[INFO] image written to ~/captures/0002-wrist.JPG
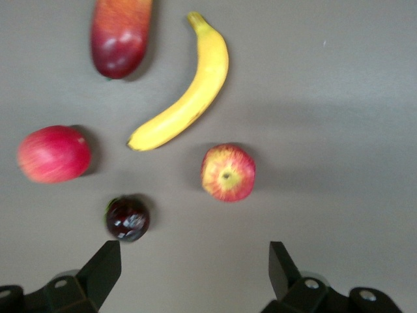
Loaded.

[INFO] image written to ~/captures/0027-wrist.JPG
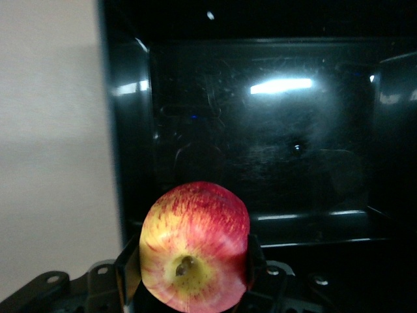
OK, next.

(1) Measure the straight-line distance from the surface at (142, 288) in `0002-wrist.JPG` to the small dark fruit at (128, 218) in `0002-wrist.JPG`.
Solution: 15.0cm
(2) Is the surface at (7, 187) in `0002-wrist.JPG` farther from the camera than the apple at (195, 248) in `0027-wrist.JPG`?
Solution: yes
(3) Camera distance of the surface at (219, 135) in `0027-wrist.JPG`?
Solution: 25.7cm
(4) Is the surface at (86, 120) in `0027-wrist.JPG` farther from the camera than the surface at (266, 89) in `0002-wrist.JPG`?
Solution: no
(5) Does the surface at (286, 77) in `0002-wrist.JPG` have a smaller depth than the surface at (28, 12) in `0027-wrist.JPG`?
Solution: no
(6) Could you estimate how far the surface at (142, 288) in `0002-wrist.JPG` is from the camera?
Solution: 40.3cm
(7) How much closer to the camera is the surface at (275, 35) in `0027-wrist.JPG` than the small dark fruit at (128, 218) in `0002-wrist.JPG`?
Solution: 9.3cm
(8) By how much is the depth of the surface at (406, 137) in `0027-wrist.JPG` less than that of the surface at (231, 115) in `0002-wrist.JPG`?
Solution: 7.5cm
